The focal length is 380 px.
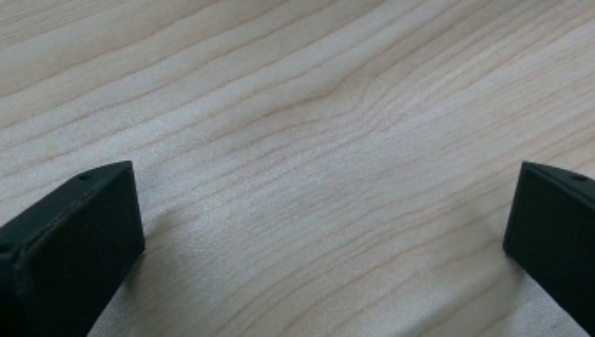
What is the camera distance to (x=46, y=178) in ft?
0.42

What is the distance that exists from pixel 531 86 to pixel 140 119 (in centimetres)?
15.4

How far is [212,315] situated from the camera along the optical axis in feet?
0.36

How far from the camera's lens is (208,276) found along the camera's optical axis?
11.4 centimetres

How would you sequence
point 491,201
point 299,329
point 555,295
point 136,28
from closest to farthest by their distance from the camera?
point 555,295
point 299,329
point 491,201
point 136,28

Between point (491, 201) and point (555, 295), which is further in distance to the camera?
point (491, 201)

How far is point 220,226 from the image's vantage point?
0.12m

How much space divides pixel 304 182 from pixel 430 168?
1.77 inches

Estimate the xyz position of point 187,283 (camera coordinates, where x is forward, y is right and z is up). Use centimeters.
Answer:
(11.3, -3.3, -3.5)

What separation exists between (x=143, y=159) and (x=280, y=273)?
2.44 inches

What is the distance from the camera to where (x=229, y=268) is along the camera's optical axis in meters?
0.12

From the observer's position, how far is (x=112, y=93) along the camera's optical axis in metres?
0.14

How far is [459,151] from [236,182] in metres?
0.08

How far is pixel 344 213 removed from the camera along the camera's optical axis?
0.12m

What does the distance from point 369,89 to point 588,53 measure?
0.10 metres

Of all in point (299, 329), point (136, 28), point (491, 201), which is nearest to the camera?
point (299, 329)

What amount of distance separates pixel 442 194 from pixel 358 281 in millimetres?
43

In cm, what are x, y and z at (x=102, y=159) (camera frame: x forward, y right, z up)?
(13.1, -6.8, 0.3)

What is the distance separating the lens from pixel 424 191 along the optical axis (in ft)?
0.43

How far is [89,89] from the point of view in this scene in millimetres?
144

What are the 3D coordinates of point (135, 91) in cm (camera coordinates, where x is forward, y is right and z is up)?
(14.5, -6.2, 2.9)

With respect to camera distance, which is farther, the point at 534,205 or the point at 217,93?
the point at 217,93
